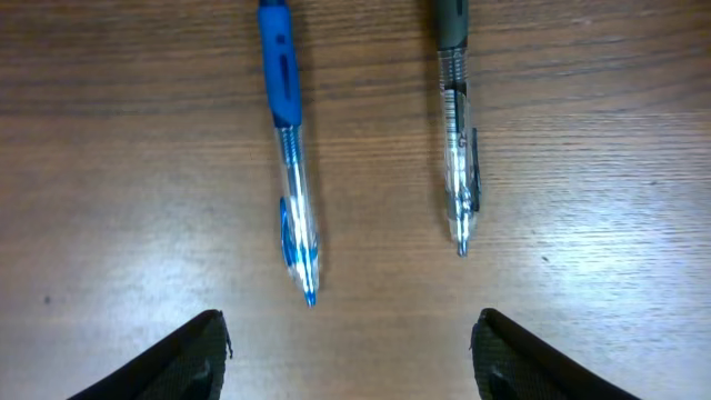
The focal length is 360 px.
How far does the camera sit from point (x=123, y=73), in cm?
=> Estimated at 13.7 cm.
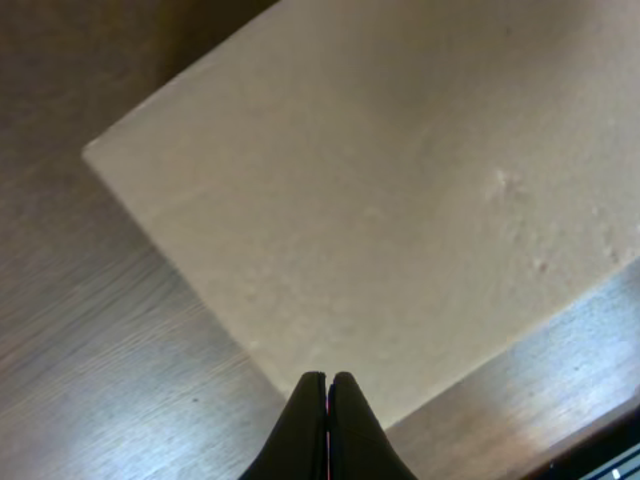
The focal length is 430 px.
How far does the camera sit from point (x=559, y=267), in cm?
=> Estimated at 14.5 cm.
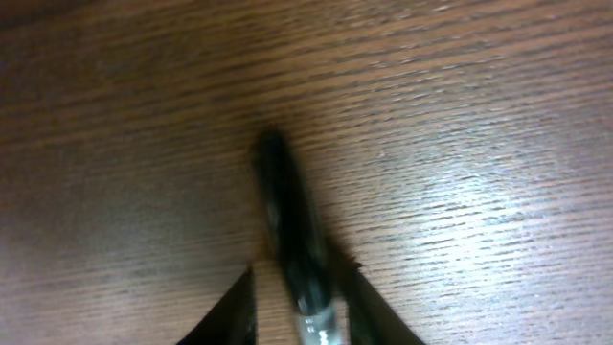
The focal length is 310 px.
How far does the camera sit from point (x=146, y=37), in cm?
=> Estimated at 7.2 cm.
